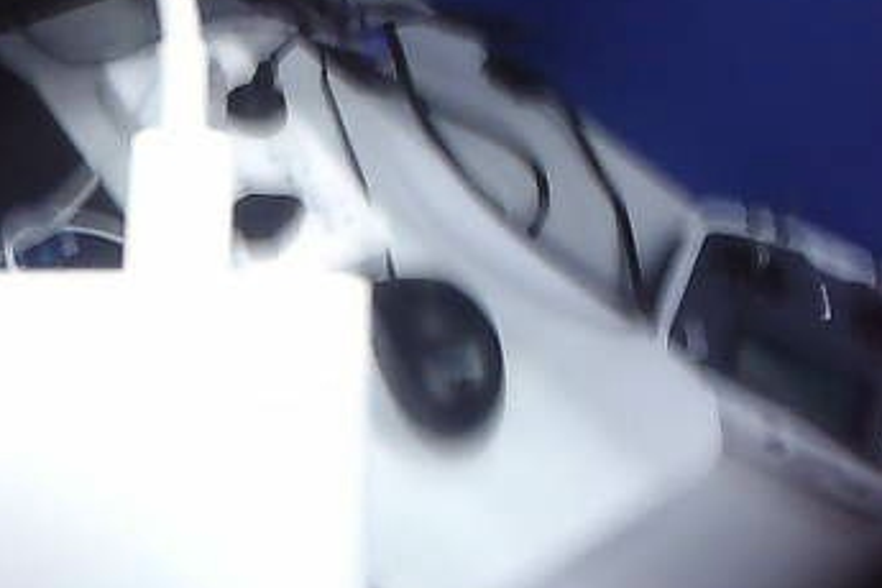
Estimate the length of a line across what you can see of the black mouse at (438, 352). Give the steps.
Physical span ≈ 7.7 cm
Edge pixels: (438, 279), (438, 433)
Span in the image = 433 − 279 = 154 px
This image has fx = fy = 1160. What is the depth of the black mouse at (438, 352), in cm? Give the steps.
Distance = focal length × physical span ÷ span in the image = 1160 × 7.7 ÷ 154 = 58.0 cm
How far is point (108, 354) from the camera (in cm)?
8.1
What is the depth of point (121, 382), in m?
0.080
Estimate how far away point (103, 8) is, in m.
0.713
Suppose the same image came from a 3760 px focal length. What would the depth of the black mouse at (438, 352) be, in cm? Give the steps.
Distance = focal length × physical span ÷ span in the image = 3760 × 7.7 ÷ 154 = 188.0 cm
